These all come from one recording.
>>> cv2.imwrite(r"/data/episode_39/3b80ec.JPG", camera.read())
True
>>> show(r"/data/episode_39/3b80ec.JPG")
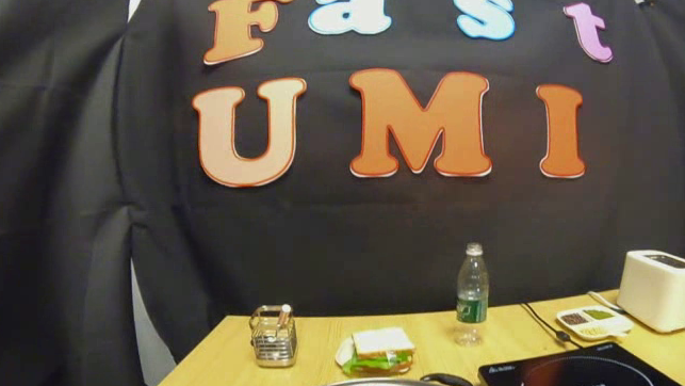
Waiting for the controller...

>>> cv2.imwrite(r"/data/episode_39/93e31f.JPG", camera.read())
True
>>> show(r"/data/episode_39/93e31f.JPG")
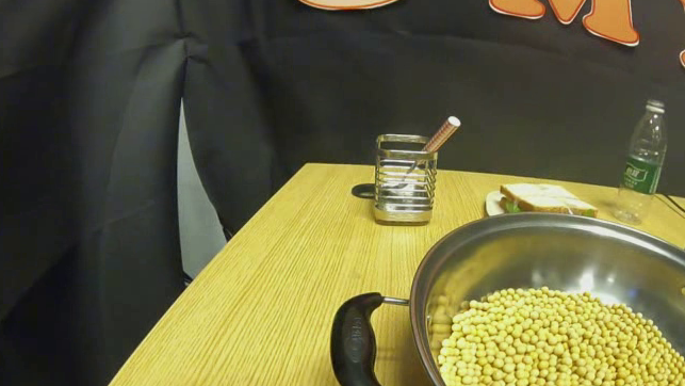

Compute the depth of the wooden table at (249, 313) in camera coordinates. Approximately 26.1 centimeters.
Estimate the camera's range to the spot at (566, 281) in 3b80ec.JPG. The depth is 72.1 centimeters.
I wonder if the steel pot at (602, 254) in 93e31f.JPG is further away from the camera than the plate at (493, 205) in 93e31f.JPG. no
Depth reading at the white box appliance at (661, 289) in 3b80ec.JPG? Maybe 41.8 centimeters.
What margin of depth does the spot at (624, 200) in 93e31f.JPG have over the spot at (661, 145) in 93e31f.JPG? Roughly 6.6 centimeters farther from the camera.
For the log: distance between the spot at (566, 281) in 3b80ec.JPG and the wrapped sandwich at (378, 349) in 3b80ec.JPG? Roughly 57.2 centimeters.
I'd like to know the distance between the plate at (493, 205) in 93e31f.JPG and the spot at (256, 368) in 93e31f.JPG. Somewhere around 38.7 centimeters.
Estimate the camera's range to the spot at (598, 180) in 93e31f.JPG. Around 59.5 centimeters.
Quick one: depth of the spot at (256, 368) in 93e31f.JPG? 20.4 centimeters from the camera.
